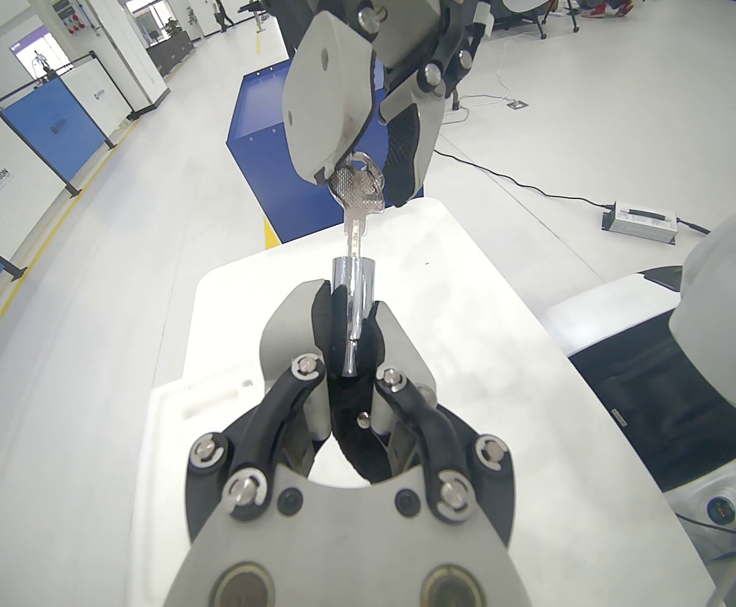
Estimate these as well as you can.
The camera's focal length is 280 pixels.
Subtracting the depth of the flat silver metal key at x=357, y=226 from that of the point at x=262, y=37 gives 195.1 inches.
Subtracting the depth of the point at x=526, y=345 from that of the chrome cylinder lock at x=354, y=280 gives -10.6 inches.
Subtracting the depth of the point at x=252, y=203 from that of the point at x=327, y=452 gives -63.5 inches.
